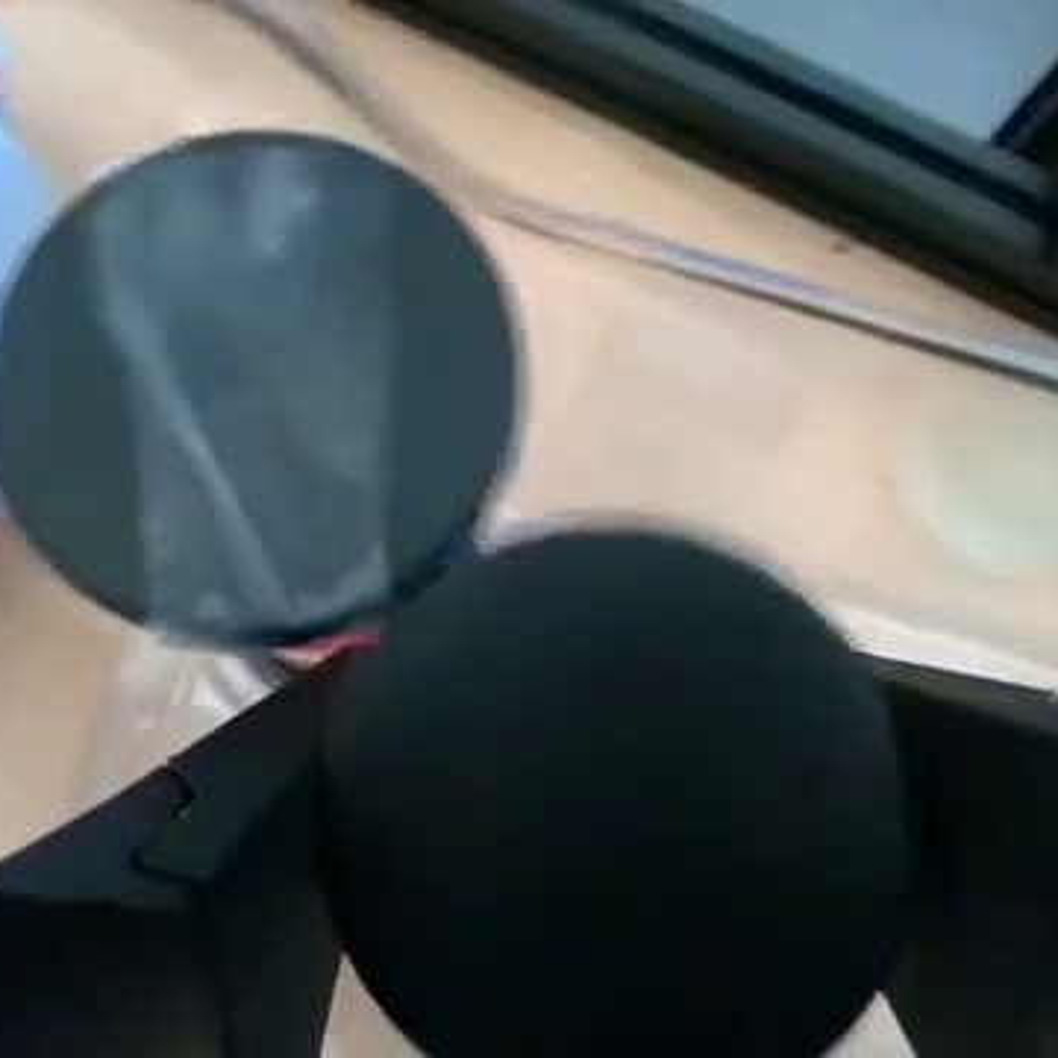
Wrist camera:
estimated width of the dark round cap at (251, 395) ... 4.6 centimetres
